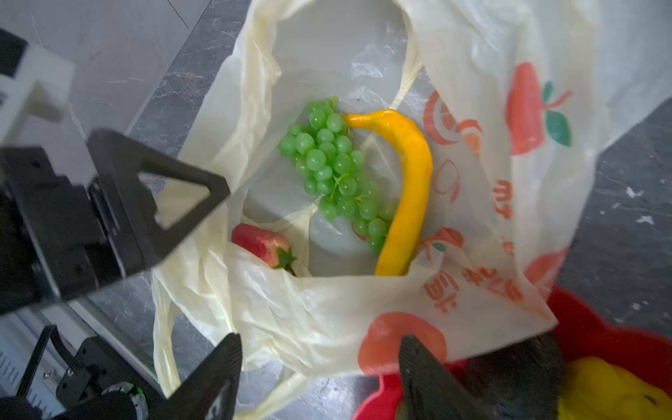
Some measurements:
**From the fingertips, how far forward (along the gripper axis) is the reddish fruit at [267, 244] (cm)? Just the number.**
11.9

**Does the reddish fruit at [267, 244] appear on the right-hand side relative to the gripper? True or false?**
false

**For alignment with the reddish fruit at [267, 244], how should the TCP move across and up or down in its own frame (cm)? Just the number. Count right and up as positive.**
(-4.8, -3.6)

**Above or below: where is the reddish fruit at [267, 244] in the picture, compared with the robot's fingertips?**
above

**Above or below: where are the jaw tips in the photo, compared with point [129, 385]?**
above

